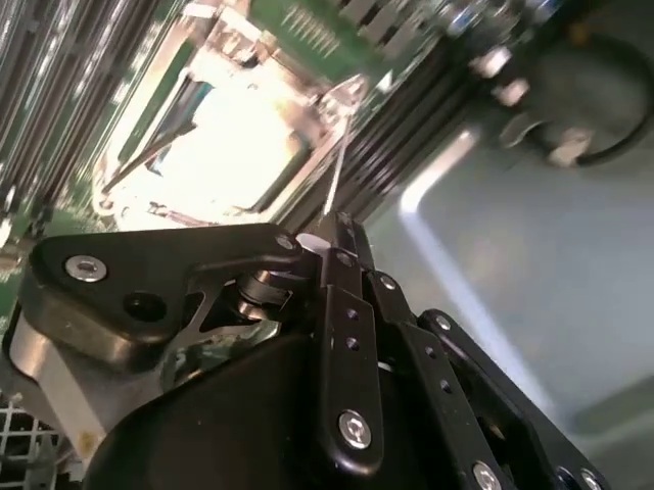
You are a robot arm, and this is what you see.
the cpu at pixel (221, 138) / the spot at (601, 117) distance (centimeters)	14
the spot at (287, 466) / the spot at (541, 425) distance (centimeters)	6
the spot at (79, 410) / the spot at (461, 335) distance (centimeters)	9
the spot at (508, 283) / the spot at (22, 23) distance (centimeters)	18
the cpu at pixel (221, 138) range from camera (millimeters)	148
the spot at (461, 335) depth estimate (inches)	4
